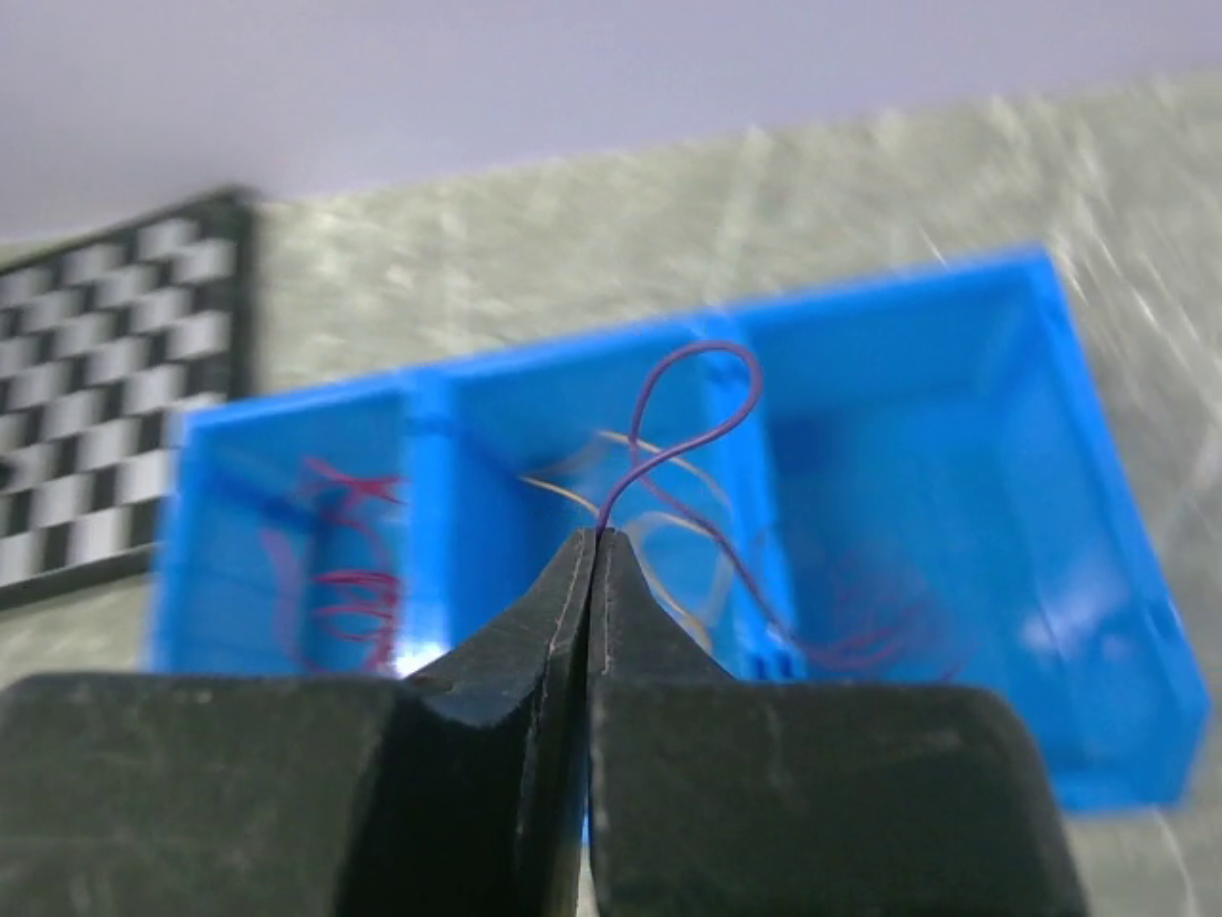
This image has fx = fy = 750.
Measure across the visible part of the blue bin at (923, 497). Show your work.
True size ≈ 44.2 cm
Edge pixels: (232, 405), (1148, 545)
Size in pixels = √((1148 - 232)² + (545 - 405)²) = 927 px
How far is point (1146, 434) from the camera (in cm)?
40.7
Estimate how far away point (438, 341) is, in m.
0.538
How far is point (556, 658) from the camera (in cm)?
8.5
